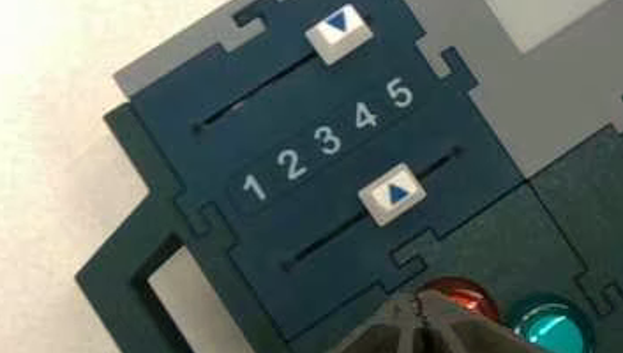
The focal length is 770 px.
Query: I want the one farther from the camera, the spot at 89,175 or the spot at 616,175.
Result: the spot at 89,175
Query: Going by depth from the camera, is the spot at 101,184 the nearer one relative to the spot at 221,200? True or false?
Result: false
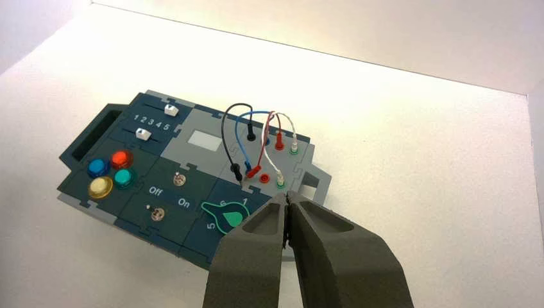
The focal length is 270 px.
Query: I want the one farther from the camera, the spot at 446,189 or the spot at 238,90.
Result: the spot at 238,90
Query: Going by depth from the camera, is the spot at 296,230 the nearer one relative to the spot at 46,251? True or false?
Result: true
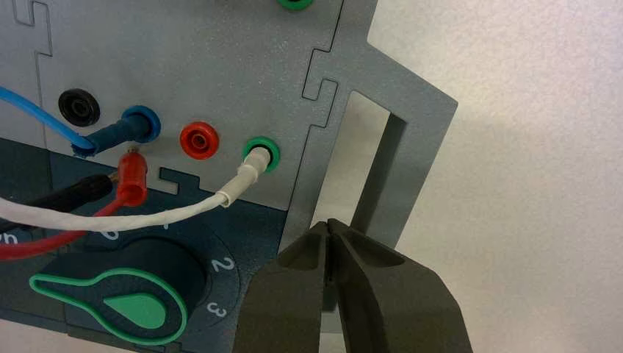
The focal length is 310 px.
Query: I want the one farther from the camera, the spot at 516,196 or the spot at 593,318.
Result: the spot at 593,318
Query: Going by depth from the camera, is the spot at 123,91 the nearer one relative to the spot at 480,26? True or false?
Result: true
